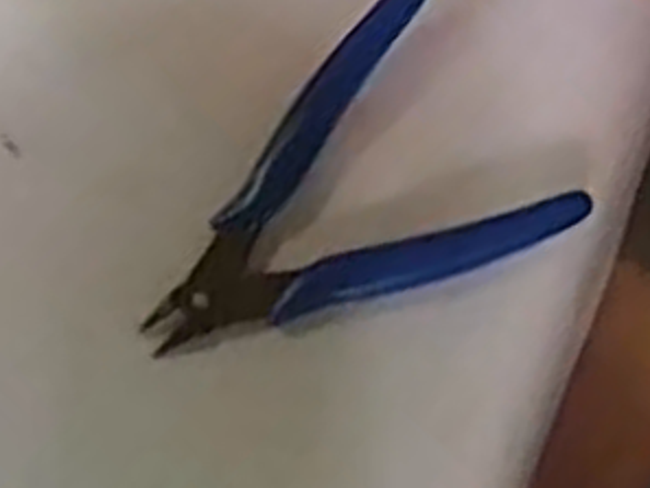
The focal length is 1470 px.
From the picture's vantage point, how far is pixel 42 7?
16.87 inches

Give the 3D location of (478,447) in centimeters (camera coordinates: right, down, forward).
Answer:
(4.2, 5.5, 39.8)

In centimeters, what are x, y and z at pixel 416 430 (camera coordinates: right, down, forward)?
(2.5, 5.0, 39.5)

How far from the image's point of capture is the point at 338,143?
0.42m

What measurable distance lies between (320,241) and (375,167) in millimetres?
28

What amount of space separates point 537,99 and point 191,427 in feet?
0.44

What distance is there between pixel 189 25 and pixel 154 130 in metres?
0.03

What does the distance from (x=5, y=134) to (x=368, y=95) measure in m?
0.10

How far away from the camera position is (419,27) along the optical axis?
0.43 m

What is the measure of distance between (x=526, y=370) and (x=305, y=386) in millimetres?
61

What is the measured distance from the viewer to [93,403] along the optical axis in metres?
0.40

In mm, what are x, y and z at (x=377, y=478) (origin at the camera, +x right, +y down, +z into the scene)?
(14, 62, 390)

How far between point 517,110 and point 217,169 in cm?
8.7

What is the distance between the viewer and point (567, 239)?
407 mm

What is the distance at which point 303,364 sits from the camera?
0.40 meters

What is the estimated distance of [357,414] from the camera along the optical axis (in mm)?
395

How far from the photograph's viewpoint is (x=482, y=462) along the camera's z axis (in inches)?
15.64

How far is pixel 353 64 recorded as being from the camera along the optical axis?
428mm
